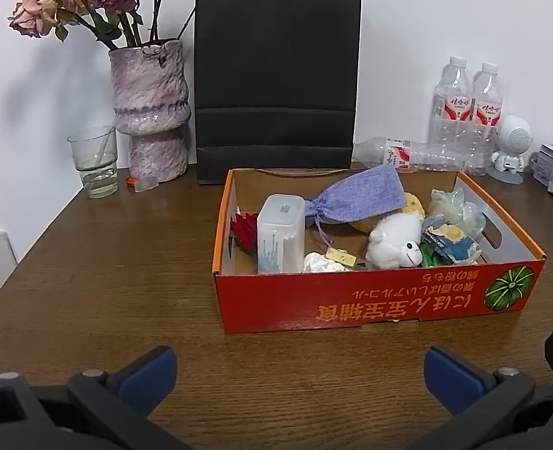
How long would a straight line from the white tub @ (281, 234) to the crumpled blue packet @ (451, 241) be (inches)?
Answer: I get 7.9 inches.
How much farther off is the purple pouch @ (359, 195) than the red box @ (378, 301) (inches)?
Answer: About 5.6 inches.
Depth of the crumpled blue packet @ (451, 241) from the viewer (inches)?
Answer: Around 16.5 inches.
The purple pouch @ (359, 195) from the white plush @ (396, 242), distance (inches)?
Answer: Roughly 3.6 inches in a straight line.
